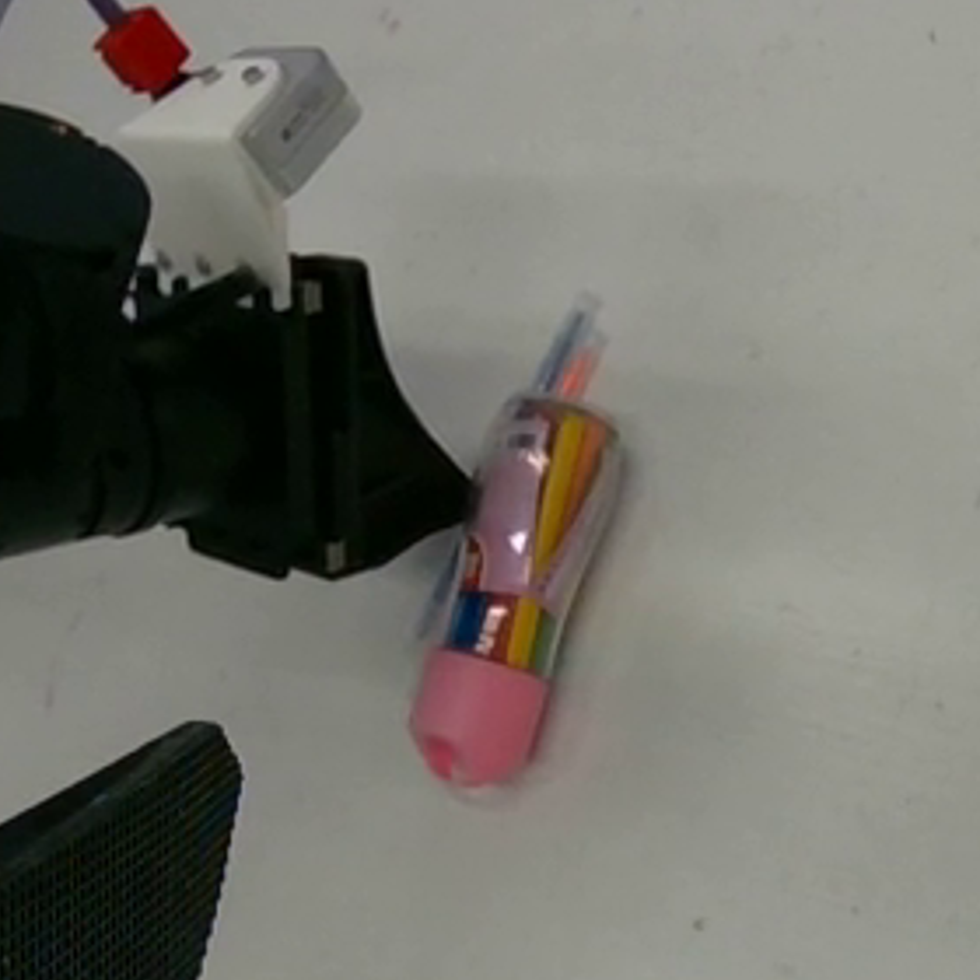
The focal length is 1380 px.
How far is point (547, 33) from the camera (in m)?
0.593
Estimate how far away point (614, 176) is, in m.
0.550
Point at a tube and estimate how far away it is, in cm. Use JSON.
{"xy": [509, 568], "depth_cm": 45.9}
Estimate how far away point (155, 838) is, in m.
0.123
